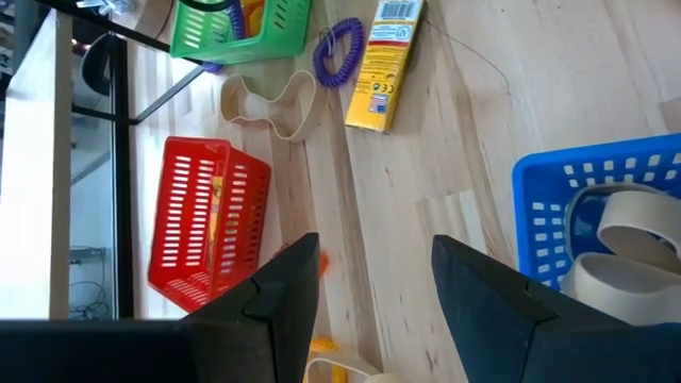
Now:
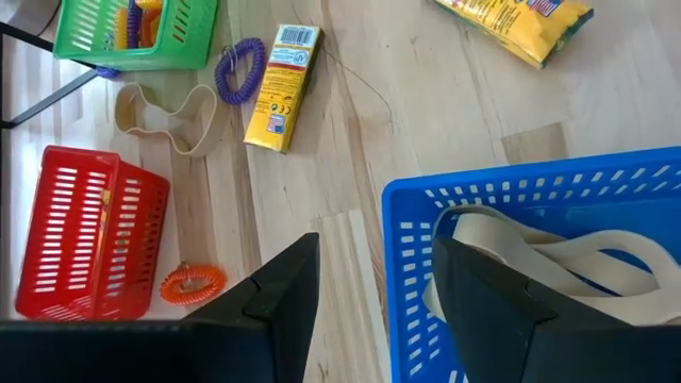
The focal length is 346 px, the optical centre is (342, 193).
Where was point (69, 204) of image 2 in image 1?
[185, 189]
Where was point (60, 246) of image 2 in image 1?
[179, 227]
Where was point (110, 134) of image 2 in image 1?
[215, 124]
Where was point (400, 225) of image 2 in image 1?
[532, 205]
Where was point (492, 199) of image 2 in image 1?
[649, 176]
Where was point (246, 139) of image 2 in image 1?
[346, 122]
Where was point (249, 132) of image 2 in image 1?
[350, 114]
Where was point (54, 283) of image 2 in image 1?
[176, 260]
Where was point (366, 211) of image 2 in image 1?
[479, 192]
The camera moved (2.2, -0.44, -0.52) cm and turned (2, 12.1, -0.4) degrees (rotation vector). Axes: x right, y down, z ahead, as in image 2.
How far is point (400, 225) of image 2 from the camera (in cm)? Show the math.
In image 1: (532, 205)
Lens distortion: small
With the camera's turn undone = (532, 205) rotated by (-2, -12.1, 0.4) degrees = (446, 217)
Disparity in x = 446 - 400 = 46 px
Pixels from centre = 446 - 342 = 104 px
Depth = (focal length × move right - pixels from centre × move ahead) / disparity = (346 × 2.2 - 104 × (-0.52)) / 46 = (761.2 - (-54.08)) / 46 = 815.28 / 46 = 17.7 cm
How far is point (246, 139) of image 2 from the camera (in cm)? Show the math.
In image 1: (346, 122)
Lens distortion: small
With the camera's turn undone = (346, 122) rotated by (-2, -12.1, 0.4) degrees = (273, 133)
Disparity in x = 273 - 246 = 27 px
Pixels from centre = 273 - 342 = -69 px
Depth = (focal length × move right - pixels from centre × move ahead) / disparity = (346 × 2.2 - (-69) × (-0.52)) / 27 = (761.2 - 35.88) / 27 = 725.32 / 27 = 26.9 cm
